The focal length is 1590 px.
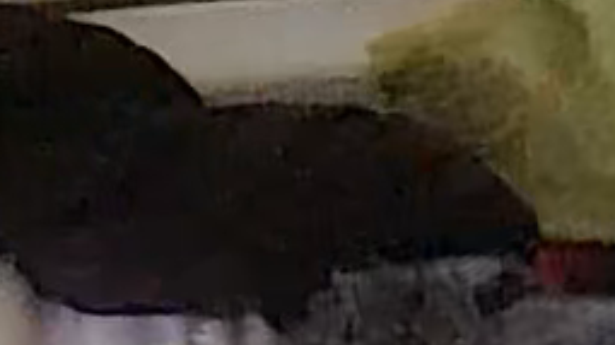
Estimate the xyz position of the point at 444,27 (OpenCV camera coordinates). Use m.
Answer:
(0.054, -0.057, 0.626)

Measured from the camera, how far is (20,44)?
62.3 centimetres

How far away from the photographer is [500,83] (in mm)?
620

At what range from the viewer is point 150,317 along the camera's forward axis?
61.3 centimetres

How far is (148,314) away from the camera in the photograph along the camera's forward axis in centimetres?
61.4

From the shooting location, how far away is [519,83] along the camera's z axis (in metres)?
0.62

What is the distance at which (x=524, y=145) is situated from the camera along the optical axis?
0.63m

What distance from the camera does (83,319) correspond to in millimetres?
611

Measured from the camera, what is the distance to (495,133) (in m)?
0.63

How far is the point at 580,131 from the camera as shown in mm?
624
